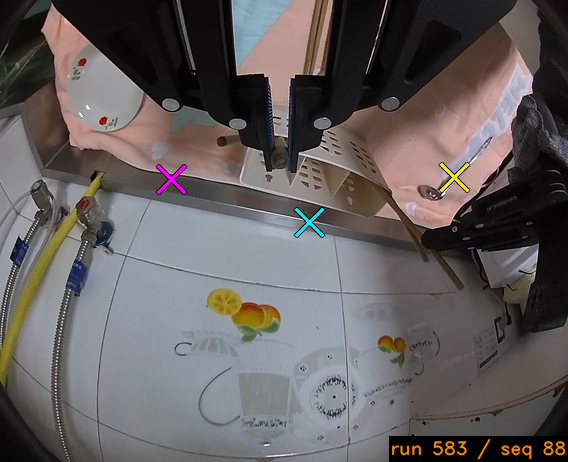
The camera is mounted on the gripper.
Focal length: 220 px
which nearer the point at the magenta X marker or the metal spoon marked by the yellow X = The point at the magenta X marker
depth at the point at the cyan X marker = 37 cm
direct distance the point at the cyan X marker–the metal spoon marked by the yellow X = 36 cm
